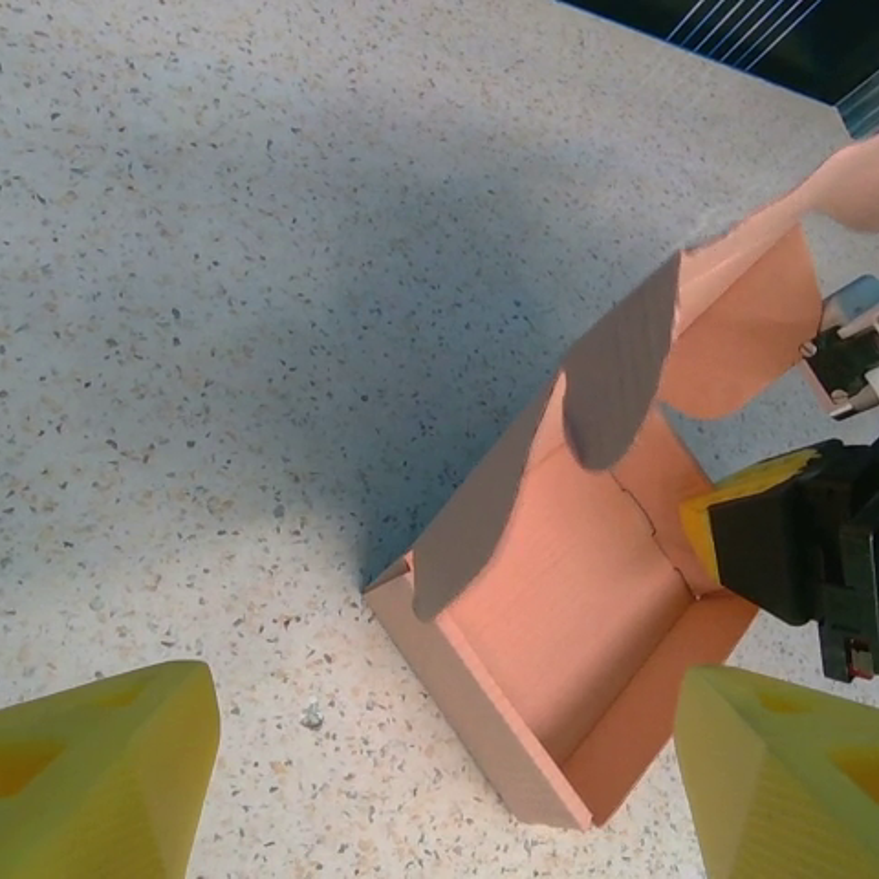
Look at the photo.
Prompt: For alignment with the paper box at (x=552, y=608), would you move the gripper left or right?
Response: Right

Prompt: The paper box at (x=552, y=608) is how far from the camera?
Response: Around 29.9 centimetres

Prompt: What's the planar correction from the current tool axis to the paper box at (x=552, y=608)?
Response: Right by 4.4 centimetres / down by 12.7 centimetres

